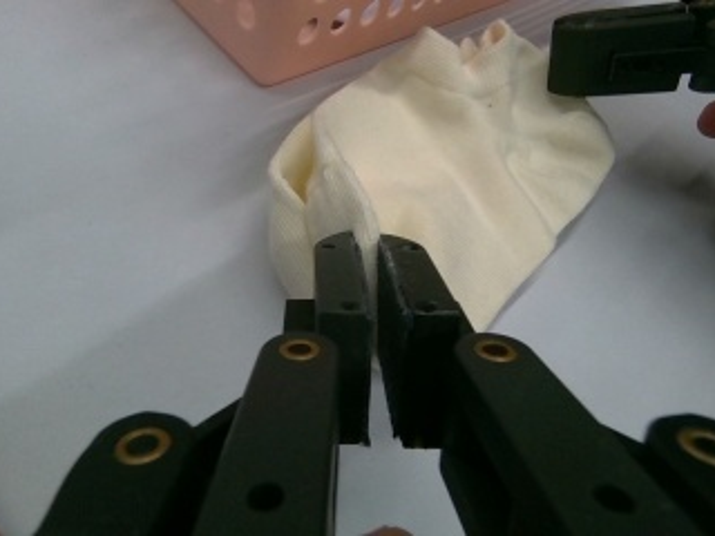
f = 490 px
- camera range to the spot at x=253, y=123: 6.2 in.
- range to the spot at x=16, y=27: 5.6 in.
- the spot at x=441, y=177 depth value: 6.0 in.
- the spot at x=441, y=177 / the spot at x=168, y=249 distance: 3.3 in.
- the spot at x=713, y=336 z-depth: 7.3 in.
